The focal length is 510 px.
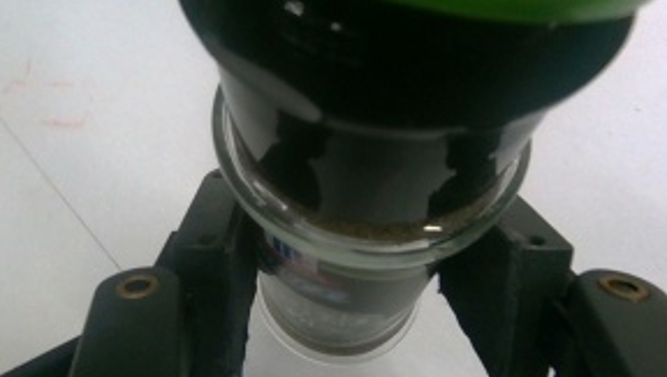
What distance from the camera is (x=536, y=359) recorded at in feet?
0.249

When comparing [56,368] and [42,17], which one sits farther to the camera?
[42,17]

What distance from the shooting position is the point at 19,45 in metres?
0.233

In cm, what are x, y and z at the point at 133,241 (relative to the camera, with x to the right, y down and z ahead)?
(-7.5, 2.0, 18.4)

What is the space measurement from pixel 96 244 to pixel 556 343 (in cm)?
16.4

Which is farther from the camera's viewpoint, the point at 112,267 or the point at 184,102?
the point at 184,102

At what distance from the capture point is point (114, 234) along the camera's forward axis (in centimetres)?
18.6

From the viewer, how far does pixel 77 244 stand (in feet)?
0.602

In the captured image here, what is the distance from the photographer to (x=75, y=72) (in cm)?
22.5

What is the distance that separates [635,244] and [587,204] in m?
0.021

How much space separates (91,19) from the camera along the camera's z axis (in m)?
0.242

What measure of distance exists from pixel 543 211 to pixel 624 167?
41 millimetres

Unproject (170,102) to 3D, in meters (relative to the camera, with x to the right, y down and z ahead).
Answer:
(-0.072, -0.038, 0.217)

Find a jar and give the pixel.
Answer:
(380, 128)

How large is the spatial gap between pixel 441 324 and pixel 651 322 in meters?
0.113

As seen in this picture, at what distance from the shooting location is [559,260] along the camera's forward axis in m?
0.074

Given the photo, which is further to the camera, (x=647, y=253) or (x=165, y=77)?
(x=165, y=77)

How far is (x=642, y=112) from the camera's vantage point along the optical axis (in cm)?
21.9
